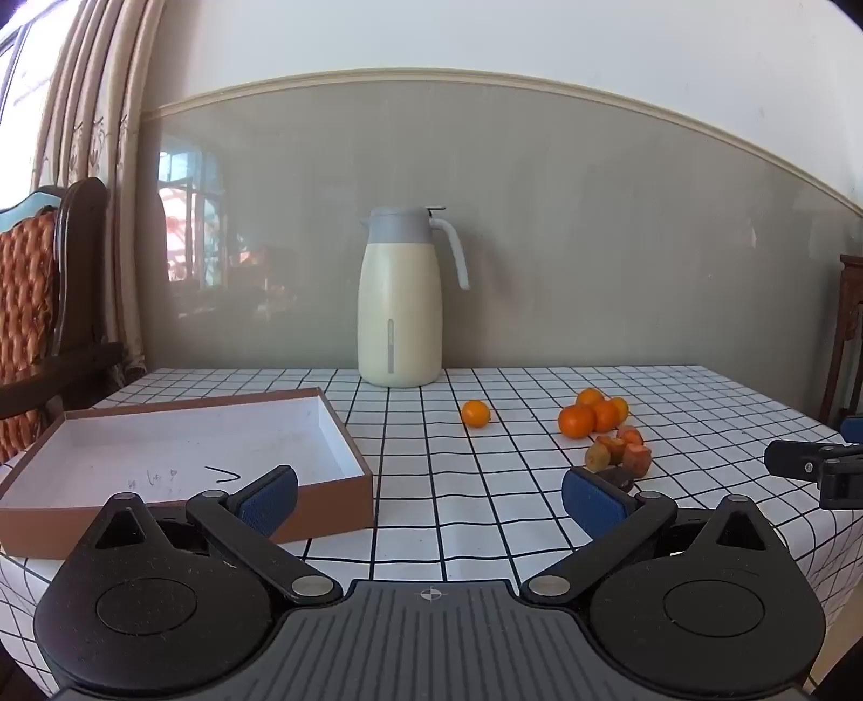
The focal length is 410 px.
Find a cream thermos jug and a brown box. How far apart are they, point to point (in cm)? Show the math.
Cream thermos jug: at (399, 310), depth: about 57.6 cm
Brown box: at (172, 451), depth: about 36.6 cm
Offset across the image: about 29.2 cm
Depth offset = 57.6 - 36.6 = 21.0 cm
Total distance = sqrt(offset across the image^2 + depth offset^2) = sqrt(29.2^2 + 21.0^2) = 36.0 cm
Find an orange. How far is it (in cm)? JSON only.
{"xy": [576, 419], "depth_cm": 42.7}
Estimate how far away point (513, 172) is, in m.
0.670
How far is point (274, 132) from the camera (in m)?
0.622
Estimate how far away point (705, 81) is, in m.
0.627
